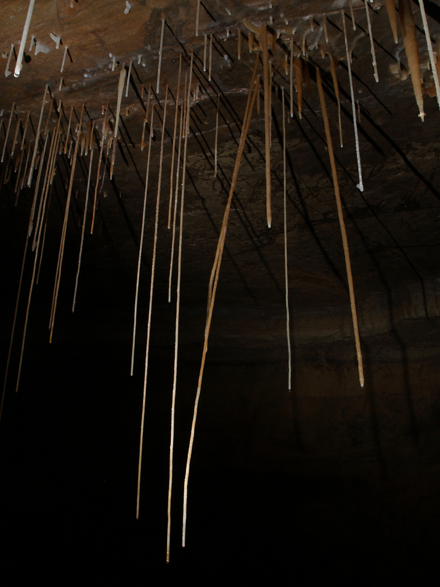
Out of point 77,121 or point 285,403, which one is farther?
point 285,403

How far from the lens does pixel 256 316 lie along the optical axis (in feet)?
18.1

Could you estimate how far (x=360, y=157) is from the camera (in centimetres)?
286

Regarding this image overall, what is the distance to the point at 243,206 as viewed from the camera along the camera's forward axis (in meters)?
3.50

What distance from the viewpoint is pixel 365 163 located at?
293cm

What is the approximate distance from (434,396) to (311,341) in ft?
4.82

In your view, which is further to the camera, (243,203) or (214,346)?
(214,346)

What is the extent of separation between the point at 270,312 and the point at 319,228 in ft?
6.30

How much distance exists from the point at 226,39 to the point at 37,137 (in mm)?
1245

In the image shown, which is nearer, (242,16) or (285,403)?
(242,16)

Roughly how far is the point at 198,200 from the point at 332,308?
98.9 inches

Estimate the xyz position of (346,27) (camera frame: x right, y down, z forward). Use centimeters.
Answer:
(61, -128, 197)

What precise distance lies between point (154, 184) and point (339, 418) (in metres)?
3.45

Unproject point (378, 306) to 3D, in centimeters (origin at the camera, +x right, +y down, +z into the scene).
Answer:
(180, 14, 476)

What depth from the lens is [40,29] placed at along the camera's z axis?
83.1 inches

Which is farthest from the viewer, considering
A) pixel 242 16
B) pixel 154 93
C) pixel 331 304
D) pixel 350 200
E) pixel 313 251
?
pixel 331 304

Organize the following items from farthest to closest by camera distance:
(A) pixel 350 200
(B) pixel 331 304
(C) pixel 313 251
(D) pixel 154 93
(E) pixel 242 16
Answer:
(B) pixel 331 304 → (C) pixel 313 251 → (A) pixel 350 200 → (D) pixel 154 93 → (E) pixel 242 16

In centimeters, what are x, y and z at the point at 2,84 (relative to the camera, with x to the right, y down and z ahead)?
(-124, -119, 244)

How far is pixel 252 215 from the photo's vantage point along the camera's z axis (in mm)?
3631

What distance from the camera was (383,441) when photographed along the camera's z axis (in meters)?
4.74

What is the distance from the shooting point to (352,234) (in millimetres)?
3818

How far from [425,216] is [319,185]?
3.32ft

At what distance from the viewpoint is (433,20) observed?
1.91 meters
